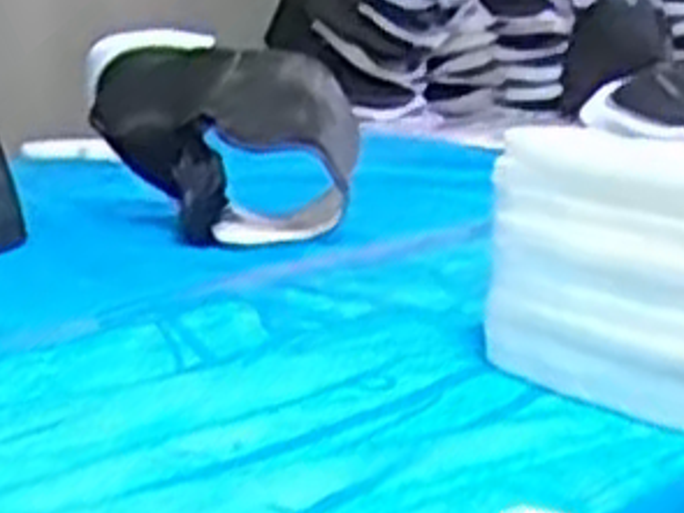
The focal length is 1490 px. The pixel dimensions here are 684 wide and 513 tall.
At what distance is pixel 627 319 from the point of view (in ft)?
2.972

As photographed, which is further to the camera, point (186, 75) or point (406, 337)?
point (186, 75)

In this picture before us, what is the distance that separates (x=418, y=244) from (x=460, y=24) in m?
0.894

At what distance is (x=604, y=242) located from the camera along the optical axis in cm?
90.2

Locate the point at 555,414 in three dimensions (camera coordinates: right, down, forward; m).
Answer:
(0.131, 0.097, 0.911)

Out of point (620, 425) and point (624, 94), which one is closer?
point (620, 425)

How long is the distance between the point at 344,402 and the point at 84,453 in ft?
0.565

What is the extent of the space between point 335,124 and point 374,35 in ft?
2.386

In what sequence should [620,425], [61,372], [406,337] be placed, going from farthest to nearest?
[406,337] > [61,372] > [620,425]

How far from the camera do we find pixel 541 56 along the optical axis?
2237 millimetres

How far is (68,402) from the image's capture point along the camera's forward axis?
0.907m

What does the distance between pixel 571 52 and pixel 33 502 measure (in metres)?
1.702

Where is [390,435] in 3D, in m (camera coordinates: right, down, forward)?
(0.028, 0.104, 0.862)

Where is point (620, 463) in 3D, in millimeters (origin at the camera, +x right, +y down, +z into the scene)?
(151, 112, 803)

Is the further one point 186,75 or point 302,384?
point 186,75

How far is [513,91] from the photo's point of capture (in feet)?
7.546

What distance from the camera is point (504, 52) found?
226.5cm

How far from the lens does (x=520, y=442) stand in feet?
2.780

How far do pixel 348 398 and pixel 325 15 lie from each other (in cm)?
122.6

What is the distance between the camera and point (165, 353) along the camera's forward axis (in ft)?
3.375

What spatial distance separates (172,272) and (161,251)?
8.5cm

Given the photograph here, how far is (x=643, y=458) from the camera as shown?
0.804 m

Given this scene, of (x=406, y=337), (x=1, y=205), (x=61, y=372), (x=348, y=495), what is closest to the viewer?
(x=348, y=495)
